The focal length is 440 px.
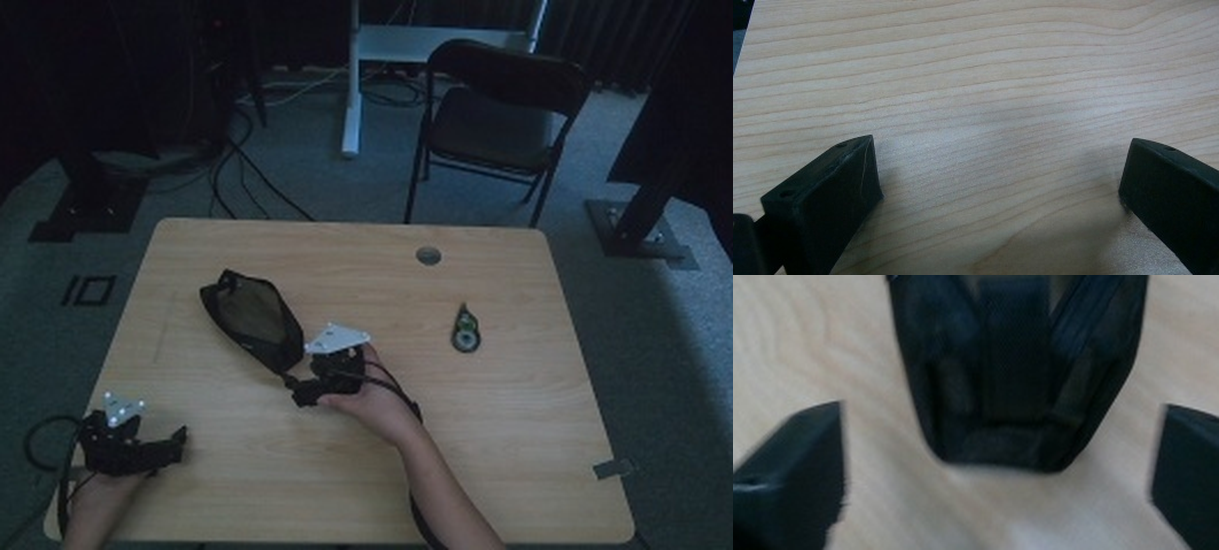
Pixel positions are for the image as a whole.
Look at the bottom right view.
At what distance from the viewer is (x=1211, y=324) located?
23.3cm

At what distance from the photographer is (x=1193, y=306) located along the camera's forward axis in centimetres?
24.2

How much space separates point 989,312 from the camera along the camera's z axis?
0.120 metres

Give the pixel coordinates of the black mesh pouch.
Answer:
[1019, 322]

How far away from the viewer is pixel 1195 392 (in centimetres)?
20.3

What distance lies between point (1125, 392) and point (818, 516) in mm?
159

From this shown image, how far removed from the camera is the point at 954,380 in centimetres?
13.6

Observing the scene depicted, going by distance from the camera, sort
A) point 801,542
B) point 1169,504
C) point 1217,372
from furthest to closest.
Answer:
point 1217,372, point 1169,504, point 801,542

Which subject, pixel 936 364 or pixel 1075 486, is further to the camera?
pixel 1075 486

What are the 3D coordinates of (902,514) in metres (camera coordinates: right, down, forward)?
(-0.027, 0.038, 0.161)

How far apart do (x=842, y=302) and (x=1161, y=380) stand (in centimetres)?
16.8

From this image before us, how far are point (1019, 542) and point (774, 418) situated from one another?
11.6 centimetres

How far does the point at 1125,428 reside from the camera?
0.621 feet

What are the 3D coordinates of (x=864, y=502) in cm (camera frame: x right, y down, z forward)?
(-4.2, 3.4, 16.3)

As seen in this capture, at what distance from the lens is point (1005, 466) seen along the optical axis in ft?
0.571

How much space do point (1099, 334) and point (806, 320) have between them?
15.7 cm

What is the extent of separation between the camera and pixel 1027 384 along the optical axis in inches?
5.12

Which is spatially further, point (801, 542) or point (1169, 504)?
point (1169, 504)
